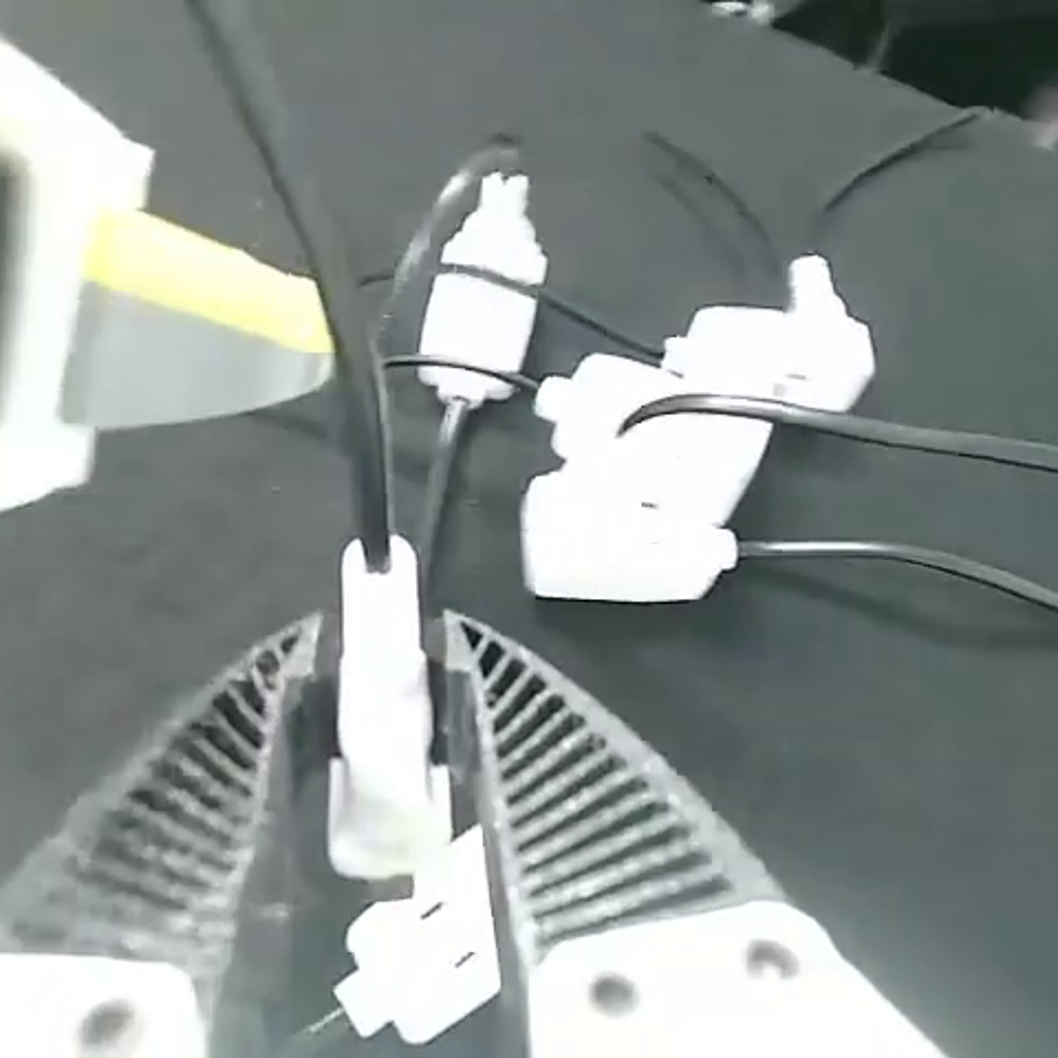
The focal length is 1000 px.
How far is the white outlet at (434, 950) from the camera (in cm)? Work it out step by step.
True size: about 2.9 cm
Endpoints: (395, 900), (480, 1007)
Apparent size = sqrt((480 - 395)^2 + (1007 - 900)^2) = 137 px
Depth = focal length * true size / apparent size = 1000 * 2.9 / 137 = 21.2 cm
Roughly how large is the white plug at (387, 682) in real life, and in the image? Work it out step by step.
True size: about 4.4 cm
Endpoints: (387, 569), (387, 878)
Apparent size = 878 - 569 = 309 px
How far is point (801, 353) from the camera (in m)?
0.29
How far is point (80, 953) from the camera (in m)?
0.08
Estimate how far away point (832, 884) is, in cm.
24.4
